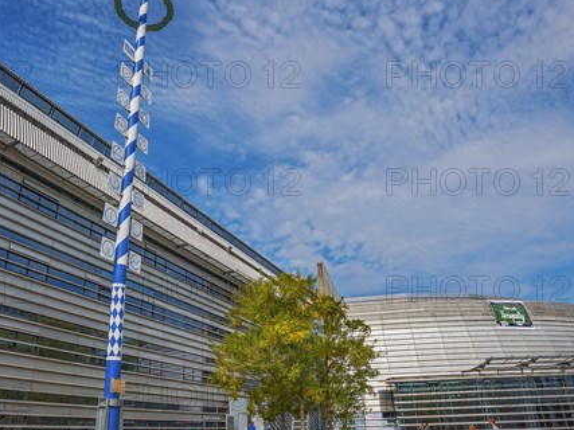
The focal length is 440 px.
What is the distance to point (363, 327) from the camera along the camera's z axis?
22803 millimetres

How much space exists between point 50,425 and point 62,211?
8185mm

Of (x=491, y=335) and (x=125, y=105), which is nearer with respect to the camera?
(x=125, y=105)

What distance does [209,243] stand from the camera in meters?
28.1

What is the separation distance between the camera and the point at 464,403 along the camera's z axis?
1257 inches

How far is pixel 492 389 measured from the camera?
1260 inches

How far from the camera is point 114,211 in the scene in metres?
13.2

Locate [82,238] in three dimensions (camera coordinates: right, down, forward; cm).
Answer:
(-883, 102, 1847)

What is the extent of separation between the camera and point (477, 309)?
5414cm

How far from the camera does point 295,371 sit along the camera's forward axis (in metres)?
18.4

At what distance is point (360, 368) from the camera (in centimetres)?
2360

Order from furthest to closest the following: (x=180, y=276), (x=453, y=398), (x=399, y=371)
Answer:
(x=399, y=371) > (x=453, y=398) > (x=180, y=276)

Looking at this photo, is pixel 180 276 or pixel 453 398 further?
pixel 453 398

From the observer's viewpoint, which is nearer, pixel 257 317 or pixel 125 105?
pixel 125 105

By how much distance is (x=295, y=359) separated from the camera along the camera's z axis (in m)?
19.8

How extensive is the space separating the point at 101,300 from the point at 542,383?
30.0 m

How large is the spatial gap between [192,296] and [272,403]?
8098mm

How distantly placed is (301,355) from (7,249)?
12681 mm

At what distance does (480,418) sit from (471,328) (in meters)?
22.1

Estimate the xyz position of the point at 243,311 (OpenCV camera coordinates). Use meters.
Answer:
(-2.22, 4.87, 22.35)

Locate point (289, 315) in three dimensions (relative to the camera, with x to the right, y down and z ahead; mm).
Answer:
(75, 4685, 20834)

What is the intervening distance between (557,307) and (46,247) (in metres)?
60.9

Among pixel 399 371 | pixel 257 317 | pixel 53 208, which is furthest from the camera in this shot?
pixel 399 371
